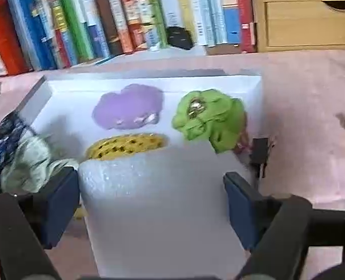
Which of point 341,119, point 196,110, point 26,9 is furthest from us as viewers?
point 26,9

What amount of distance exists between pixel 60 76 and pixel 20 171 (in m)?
0.202

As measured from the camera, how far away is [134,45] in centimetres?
58.2

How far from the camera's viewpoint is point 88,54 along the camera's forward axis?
589 millimetres

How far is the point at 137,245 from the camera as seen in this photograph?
128mm

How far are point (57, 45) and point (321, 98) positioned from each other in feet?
1.304

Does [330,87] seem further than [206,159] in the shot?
Yes

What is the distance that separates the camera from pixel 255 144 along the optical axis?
343mm

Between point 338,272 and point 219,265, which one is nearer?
point 338,272

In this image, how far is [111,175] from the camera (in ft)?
0.427

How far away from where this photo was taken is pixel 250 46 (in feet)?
1.709

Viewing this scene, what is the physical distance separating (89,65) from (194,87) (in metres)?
0.208

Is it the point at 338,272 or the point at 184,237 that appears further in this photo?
the point at 184,237

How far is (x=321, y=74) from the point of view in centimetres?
45.4

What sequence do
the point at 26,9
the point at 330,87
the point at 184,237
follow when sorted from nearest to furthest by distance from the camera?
the point at 184,237 → the point at 330,87 → the point at 26,9

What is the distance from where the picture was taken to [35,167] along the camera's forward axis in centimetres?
34.3

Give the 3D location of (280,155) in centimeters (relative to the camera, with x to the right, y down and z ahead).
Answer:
(11.1, 1.8, 37.4)

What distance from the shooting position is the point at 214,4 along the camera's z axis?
0.521 m

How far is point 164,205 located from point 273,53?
43.3cm

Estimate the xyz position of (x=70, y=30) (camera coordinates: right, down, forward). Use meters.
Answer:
(-0.161, -0.170, 0.556)

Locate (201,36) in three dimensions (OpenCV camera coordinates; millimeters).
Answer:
(45, -158, 563)

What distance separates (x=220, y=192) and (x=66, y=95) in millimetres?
420

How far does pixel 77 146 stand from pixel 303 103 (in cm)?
26.9
